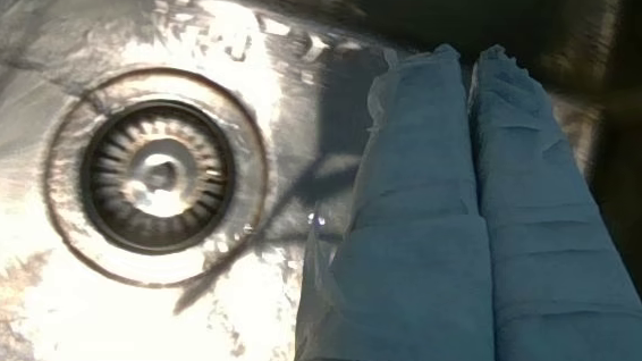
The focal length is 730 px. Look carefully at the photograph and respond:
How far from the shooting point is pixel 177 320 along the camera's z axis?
1.395ft

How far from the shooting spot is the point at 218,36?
0.420 metres

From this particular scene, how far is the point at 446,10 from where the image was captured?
1.121 feet

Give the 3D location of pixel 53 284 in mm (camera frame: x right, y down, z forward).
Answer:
(-144, 56, 420)

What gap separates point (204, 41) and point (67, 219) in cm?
12.3

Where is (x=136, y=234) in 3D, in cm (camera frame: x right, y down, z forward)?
(-10.1, 2.9, 42.3)

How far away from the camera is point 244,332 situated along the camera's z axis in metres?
0.428

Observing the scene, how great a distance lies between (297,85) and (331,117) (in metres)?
0.027

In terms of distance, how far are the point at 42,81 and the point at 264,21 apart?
12.6cm

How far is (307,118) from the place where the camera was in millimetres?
426

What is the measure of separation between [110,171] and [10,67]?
0.078 meters

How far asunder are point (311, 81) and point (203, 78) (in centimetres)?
6.1

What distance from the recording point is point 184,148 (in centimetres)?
42.3

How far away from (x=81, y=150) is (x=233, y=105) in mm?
86

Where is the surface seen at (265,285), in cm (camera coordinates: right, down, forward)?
(-3.0, 5.9, 42.9)

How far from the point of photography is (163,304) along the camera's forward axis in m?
0.424

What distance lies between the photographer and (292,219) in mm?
429

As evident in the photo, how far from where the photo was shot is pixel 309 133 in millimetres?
427
